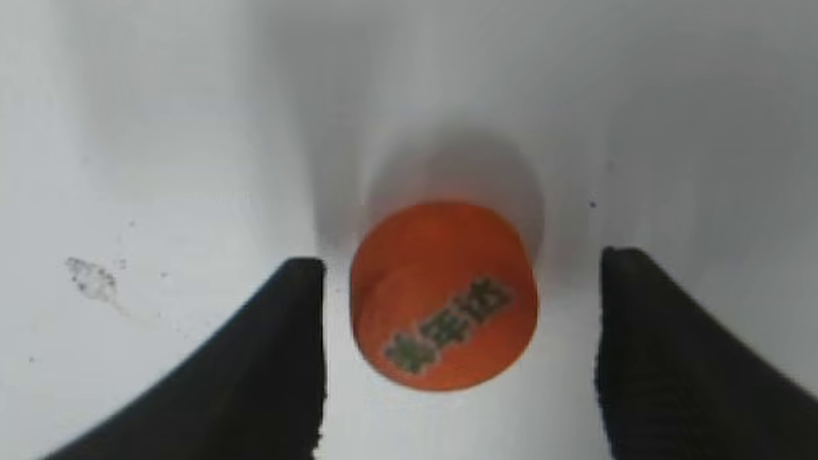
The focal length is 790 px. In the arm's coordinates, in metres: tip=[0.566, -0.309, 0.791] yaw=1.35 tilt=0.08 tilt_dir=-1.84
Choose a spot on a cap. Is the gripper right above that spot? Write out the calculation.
Cap: at (444, 315)
Going straight down, the gripper lands at: (464, 315)
Gap right in the picture ≈ -0.002 m
Gap up in the picture ≈ 0.005 m
Picture right, in the arm's axes = (cos(yaw), sin(yaw)) = (cos(1.35), sin(1.35)) = (0.219, 0.976)
Picture up, in the arm's axes = (-sin(yaw), cos(yaw)) = (-0.976, 0.219)
Move = gap right × picture right + gap up × picture up = -0.002 × (0.219, 0.976) + 0.005 × (-0.976, 0.219) = (-0.005, -0.001) m
New position = tip + move = (0.566, -0.309) + (-0.005, -0.001) = (0.561, -0.310) m
Length of the move = √((-0.005)² + (-0.001)²) = 0.005 m
Lined up (within 0.02 m)? 0.005 < 0.02, so yes
